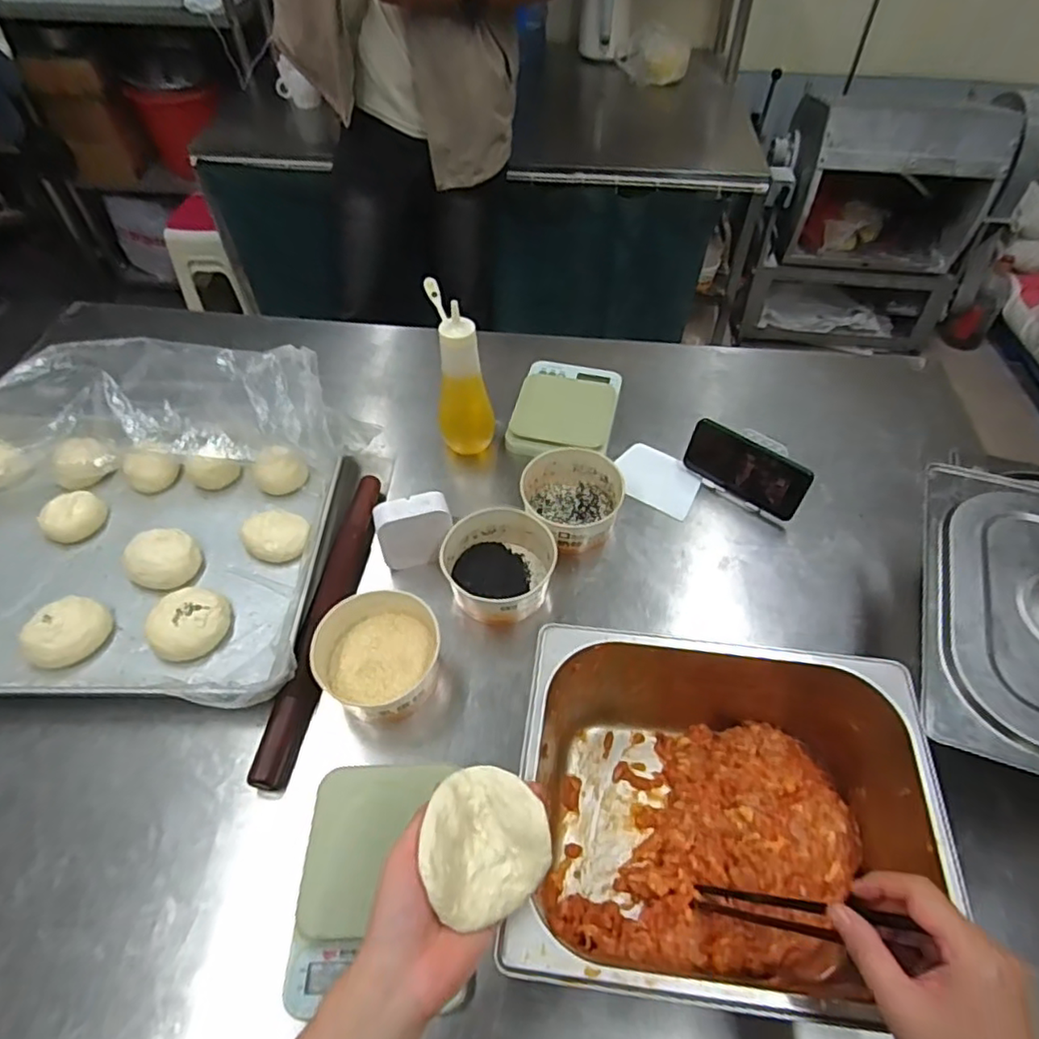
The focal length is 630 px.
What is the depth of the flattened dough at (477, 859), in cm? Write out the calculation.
Opposite edges: (477, 765), (477, 932)
Actual span ≈ 11.2 cm
Span in the image = 932 − 765 = 167 px
Distance = focal length × actual span ÷ span in the image = 630 × 11.2 ÷ 167 = 42.3 cm
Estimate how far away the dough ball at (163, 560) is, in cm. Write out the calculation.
Opposite edges: (123, 560), (203, 560)
Actual span ≈ 9.6 cm
Span in the image = 203 − 123 = 80 px
Distance = focal length × actual span ÷ span in the image = 630 × 9.6 ÷ 80 = 75.6 cm
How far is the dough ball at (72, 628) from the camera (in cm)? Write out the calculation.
Opposite edges: (20, 631), (113, 631)
Actual span ≈ 10.3 cm
Span in the image = 113 − 20 = 93 px
Distance = focal length × actual span ÷ span in the image = 630 × 10.3 ÷ 93 = 69.8 cm
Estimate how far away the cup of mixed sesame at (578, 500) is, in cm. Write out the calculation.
Opposite edges: (519, 493), (625, 493)
Actual span ≈ 13.6 cm
Span in the image = 625 − 519 = 106 px
Distance = focal length × actual span ÷ span in the image = 630 × 13.6 ÷ 106 = 80.8 cm
